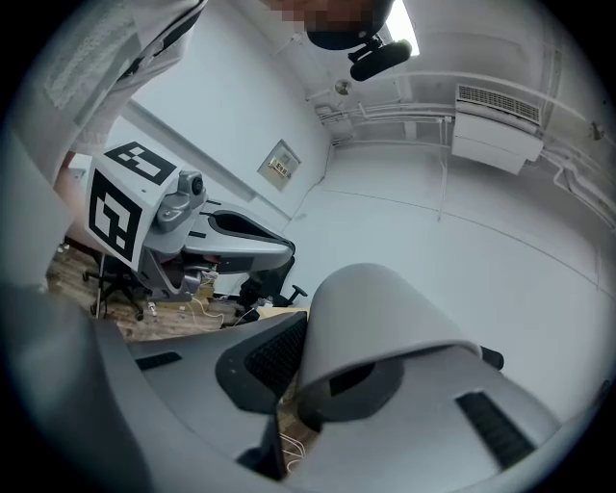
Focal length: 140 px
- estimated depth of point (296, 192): 2.03 m
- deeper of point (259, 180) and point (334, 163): Point (334, 163)
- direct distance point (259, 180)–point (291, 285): 1.37 m
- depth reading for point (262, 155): 1.50 m
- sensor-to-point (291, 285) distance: 1.85 m
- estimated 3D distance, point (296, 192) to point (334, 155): 0.98 m
